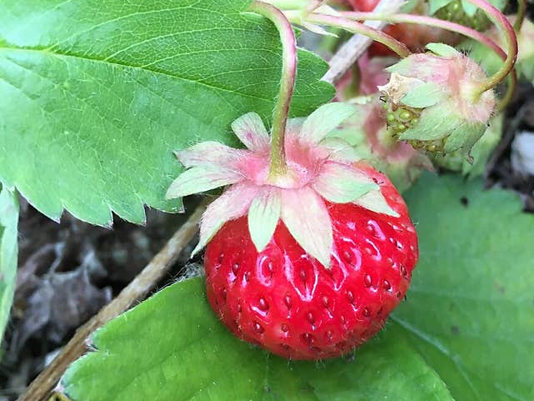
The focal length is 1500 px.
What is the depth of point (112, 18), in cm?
15.2
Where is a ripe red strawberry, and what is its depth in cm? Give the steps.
Position in the image: (299, 238)
Edges: (235, 122), (357, 345)
Apparent size = sqrt((357 - 235)**2 + (345 - 122)**2) = 254 px
Real size ~ 2.6 cm
Depth = focal length * real size / apparent size = 1500 * 2.6 / 254 = 15.4 cm
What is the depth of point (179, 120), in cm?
15.5
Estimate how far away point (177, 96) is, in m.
0.155
